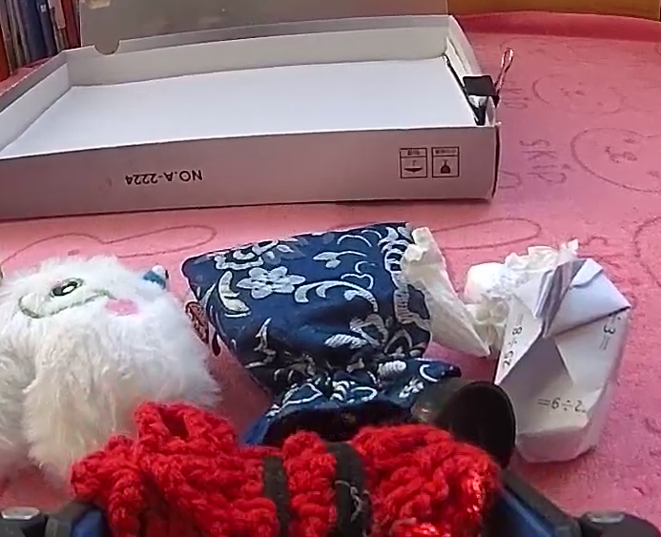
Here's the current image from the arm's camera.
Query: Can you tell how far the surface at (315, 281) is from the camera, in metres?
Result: 0.211 m.
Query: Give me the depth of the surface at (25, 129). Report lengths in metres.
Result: 0.450 m.
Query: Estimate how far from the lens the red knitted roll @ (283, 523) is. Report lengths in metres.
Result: 0.106 m.
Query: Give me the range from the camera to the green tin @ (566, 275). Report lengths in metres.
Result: Not visible.
